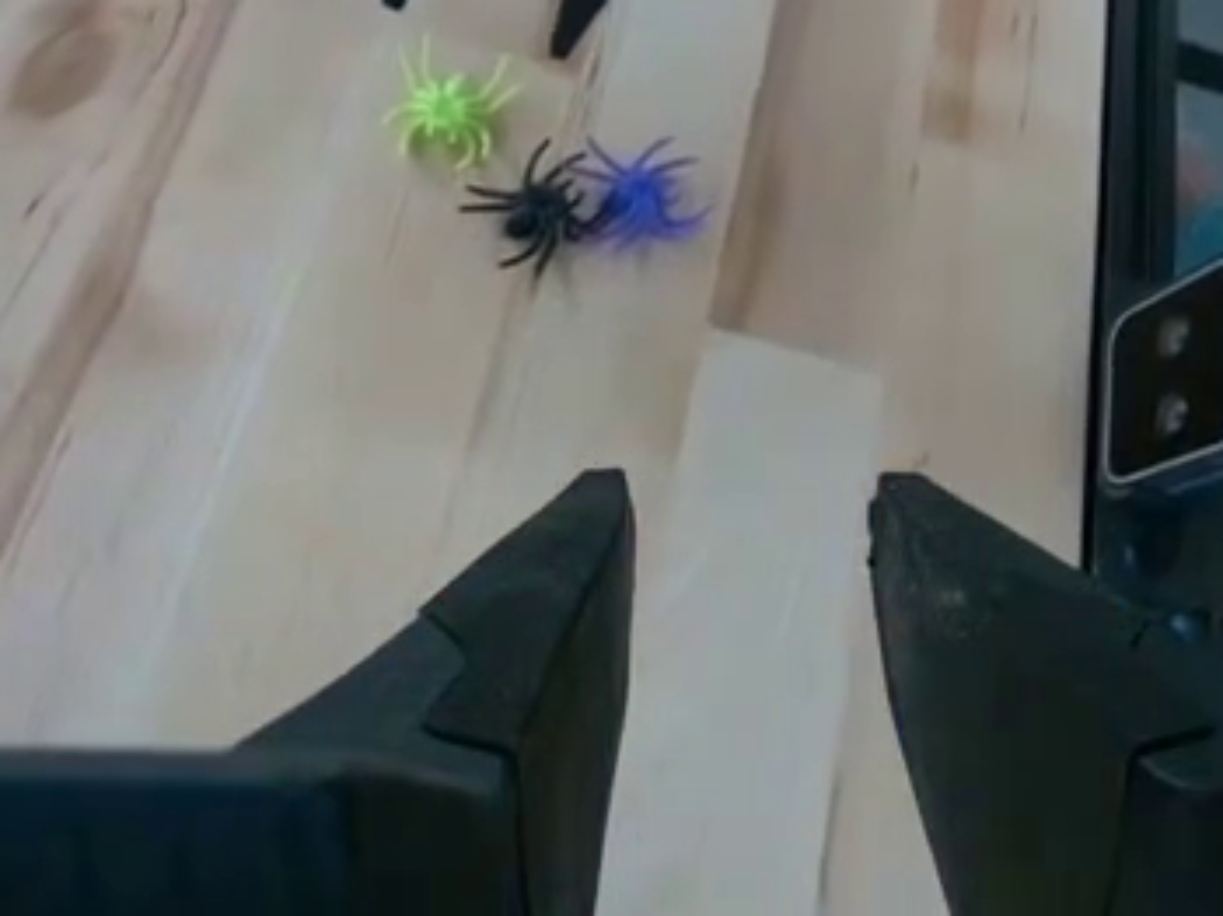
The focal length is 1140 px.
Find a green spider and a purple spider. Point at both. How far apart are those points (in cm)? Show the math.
Green spider: pixel (449, 110), depth ≈ 26.7 cm
Purple spider: pixel (641, 222), depth ≈ 26.9 cm
Gap across the image ≈ 5.2 cm
Depth gap = 26.9 - 26.7 = 0.2 cm
Total distance = √(gap across the image² + depth gap²) = √(5.2² + 0.2²) = 5.2 cm
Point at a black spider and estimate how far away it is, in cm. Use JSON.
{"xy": [539, 208], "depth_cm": 26.4}
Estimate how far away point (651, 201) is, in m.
0.271
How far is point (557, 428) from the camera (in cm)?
24.5
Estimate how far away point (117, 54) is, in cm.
25.9
